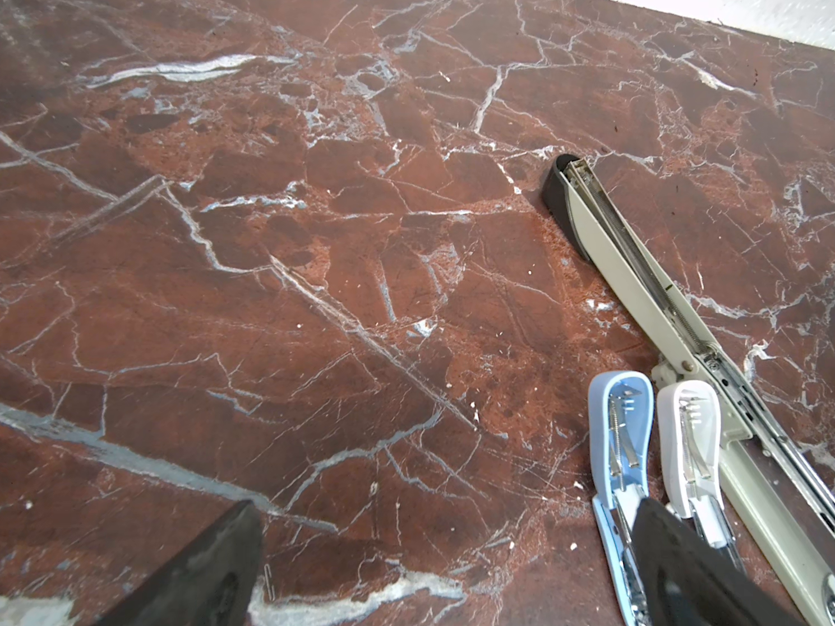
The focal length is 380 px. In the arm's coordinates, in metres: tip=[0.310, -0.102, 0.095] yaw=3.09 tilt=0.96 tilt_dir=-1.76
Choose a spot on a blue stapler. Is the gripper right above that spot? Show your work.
Blue stapler: pixel (622, 393)
Going straight down, the gripper lands at: (403, 523)
Offset right in the image: about 0.092 m
Offset up in the image: about 0.048 m
Image right, in the arm's axes = (cos(yaw), sin(yaw)) = (cos(3.09), sin(3.09)) = (-0.999, 0.052)
Image up, in the arm's axes = (-sin(yaw), cos(yaw)) = (-0.052, -0.999)
Move = offset right * image right + offset up * image up = 0.092 * (-0.999, 0.052) + 0.048 * (-0.052, -0.999) = (-0.094, -0.043) m
Target = tip + move = (0.310, -0.102) + (-0.094, -0.043) = (0.216, -0.145) m
Length of the move = sqrt((-0.094)^2 + (-0.043)^2) = 0.103 m
Lined up (within 0.02 m)? 0.103 >= 0.02, so no
